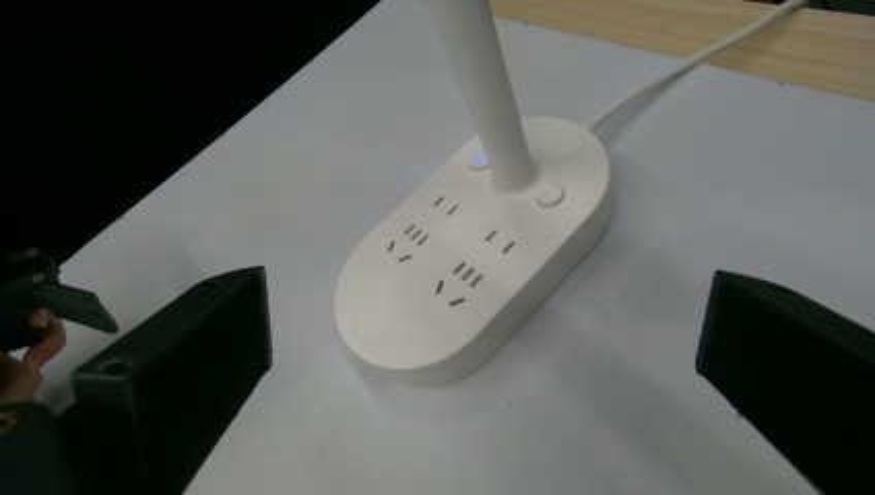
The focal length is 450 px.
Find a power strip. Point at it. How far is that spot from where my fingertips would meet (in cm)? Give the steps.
Where the fingertips would meet: pixel (472, 273), depth ≈ 11.2 cm
Power strip: pixel (471, 252), depth ≈ 23.6 cm
Forward = object depth − fingertip depth = 23.6 − 11.2 = 12.4 cm
Right of the fingertips ≈ 0.9 cm
Down from the fingertips ≈ -0.4 cm
Distance = √(forward² + right² + down²) = √(12.4² + 0.9² + (-0.4)²) = 12.4 cm
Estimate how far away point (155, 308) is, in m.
0.352
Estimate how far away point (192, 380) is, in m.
0.068
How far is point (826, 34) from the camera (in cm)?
27.3
